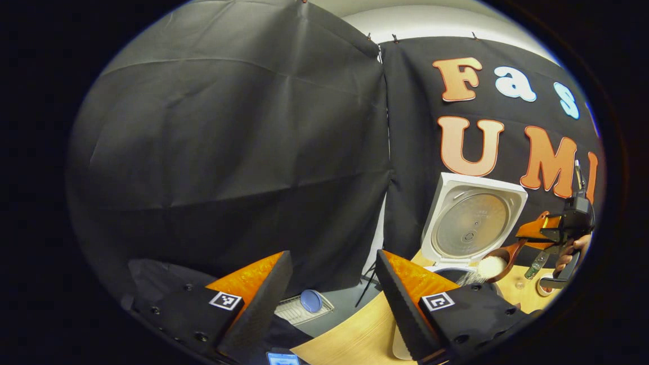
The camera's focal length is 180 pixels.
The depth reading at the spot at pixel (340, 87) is 0.65 metres.
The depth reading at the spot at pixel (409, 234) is 1.02 metres.
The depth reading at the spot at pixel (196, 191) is 0.33 metres.
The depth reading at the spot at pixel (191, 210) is 0.32 metres.
